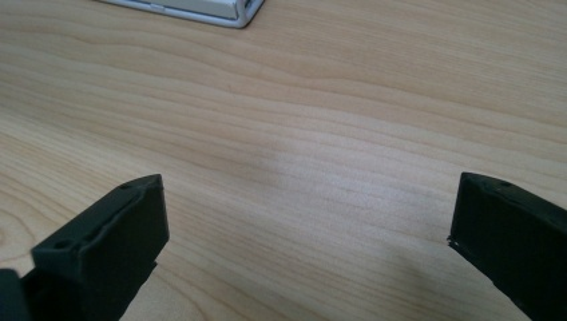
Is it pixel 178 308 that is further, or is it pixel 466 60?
pixel 466 60

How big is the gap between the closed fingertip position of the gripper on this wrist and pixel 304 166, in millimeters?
19

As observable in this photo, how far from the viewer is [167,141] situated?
0.137 meters

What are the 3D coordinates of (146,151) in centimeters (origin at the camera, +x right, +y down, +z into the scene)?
(-6.4, -0.4, 13.5)

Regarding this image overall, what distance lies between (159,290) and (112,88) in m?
0.108

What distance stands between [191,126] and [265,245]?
0.068 meters

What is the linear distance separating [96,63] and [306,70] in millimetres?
118

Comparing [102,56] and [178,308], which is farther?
[102,56]

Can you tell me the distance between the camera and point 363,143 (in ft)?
0.448

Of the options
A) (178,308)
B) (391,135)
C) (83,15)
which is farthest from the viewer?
(83,15)

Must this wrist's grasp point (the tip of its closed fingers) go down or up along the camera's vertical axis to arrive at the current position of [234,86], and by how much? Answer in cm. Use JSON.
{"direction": "up", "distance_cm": 4.6}

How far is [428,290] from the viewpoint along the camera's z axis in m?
0.107

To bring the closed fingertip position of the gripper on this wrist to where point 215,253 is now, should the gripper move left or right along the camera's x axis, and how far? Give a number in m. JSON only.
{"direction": "left", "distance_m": 0.035}

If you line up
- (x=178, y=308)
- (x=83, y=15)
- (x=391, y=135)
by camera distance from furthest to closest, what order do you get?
(x=83, y=15) > (x=391, y=135) > (x=178, y=308)

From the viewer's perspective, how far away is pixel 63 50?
0.169 m

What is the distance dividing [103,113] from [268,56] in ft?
0.298

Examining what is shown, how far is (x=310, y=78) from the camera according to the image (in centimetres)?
15.6

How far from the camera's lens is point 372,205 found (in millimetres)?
123

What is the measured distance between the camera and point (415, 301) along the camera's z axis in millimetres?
105

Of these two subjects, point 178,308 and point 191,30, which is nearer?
point 178,308

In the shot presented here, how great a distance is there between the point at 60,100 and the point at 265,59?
0.360 feet

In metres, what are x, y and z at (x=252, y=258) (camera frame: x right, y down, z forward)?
(-0.012, 0.038, 0.112)

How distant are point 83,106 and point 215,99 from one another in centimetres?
6.8

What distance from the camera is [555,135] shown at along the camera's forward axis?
138 millimetres

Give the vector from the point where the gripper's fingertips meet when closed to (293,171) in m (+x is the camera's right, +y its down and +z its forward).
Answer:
(-0.004, -0.001, 0.018)

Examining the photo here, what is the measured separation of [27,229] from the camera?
0.118 meters

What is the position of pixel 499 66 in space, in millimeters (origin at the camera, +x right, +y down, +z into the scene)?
(119, -52, 159)
